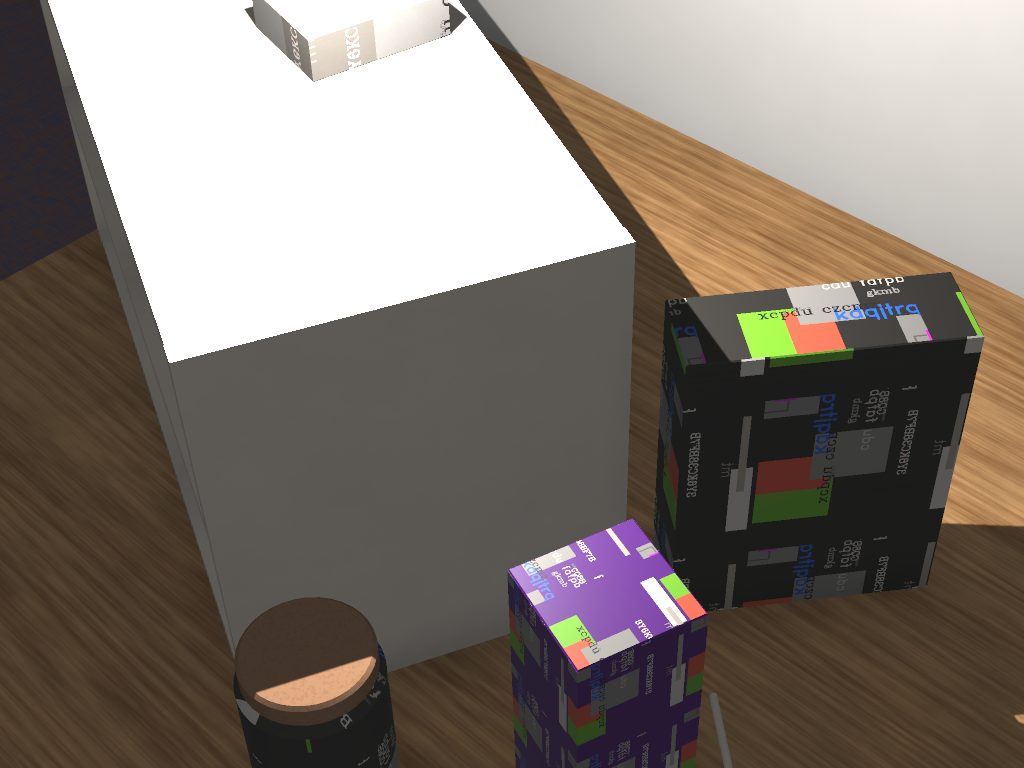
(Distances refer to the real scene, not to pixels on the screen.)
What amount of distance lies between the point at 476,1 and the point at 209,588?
691mm

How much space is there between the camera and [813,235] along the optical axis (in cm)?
125.6

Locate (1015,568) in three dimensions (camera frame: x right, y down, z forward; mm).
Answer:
(316, 116, 1000)

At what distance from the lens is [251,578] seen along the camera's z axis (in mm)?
858

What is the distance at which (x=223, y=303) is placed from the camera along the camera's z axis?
0.776 meters

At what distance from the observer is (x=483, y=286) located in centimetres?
78.5

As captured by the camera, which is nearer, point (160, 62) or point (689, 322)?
point (689, 322)

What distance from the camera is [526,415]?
855 millimetres

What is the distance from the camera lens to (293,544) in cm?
85.3

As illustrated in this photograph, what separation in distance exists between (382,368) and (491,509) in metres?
0.136

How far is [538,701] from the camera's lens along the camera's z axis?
77.3 cm

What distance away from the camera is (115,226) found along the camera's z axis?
1.046 meters

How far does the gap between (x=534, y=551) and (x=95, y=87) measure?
1.219ft

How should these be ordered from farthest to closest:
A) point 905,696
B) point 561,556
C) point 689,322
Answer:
point 905,696 → point 689,322 → point 561,556

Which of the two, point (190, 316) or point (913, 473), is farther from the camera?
point (913, 473)

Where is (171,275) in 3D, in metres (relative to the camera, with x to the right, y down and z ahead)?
(-0.170, -0.054, 0.793)

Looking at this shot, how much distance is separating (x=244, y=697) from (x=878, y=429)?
0.376 metres
